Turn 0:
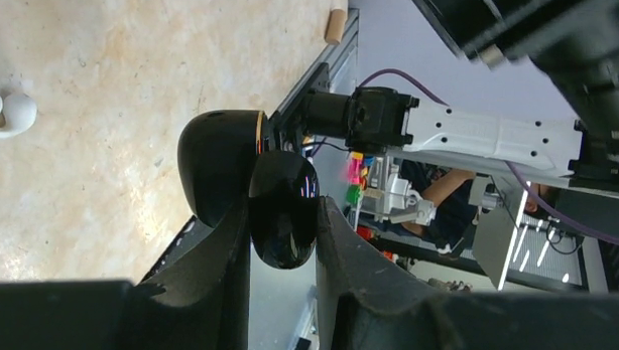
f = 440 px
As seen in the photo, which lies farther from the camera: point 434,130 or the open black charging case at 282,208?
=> Point 434,130
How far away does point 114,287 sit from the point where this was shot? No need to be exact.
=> 4cm
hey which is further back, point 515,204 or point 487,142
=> Point 515,204
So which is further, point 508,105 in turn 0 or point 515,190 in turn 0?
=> Point 515,190 in turn 0
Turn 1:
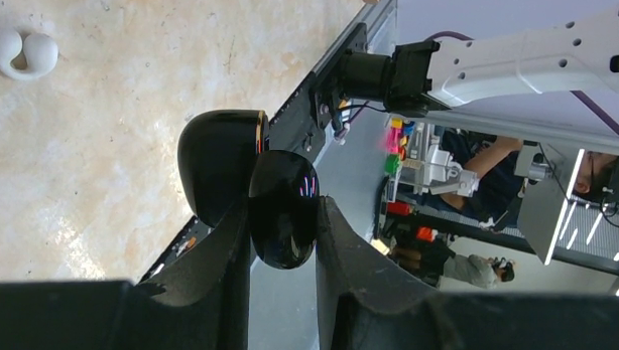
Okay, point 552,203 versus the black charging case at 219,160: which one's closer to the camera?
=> The black charging case at 219,160
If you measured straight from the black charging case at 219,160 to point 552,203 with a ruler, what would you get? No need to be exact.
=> 114cm
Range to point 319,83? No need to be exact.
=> 53cm
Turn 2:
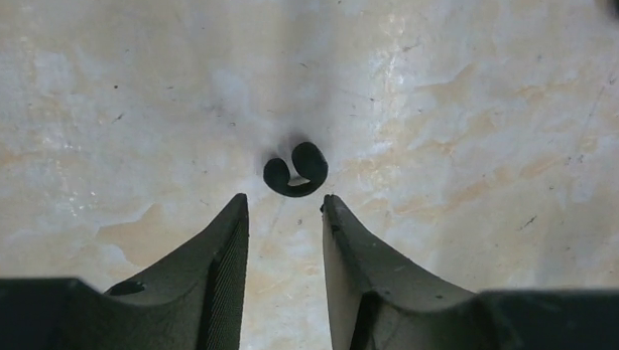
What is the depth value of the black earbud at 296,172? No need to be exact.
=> 19cm
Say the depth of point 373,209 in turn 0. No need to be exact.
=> 120cm
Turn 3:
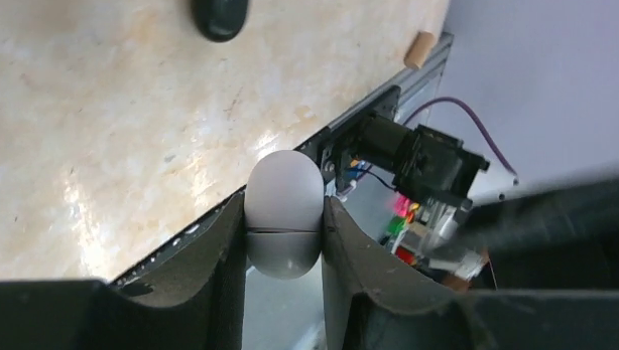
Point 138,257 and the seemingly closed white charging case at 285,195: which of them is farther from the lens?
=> Point 138,257
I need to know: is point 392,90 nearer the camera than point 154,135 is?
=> No
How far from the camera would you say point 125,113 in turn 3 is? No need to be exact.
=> 25cm
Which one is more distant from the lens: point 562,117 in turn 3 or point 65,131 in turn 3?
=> Point 562,117 in turn 3
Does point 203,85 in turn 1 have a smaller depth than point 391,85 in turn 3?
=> Yes
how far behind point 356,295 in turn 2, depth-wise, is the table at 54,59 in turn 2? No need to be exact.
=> 7cm
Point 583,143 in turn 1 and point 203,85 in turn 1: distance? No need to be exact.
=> 81cm
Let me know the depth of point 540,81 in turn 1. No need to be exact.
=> 40cm
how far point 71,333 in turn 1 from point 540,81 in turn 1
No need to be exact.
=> 45cm
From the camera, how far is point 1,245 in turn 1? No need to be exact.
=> 20cm
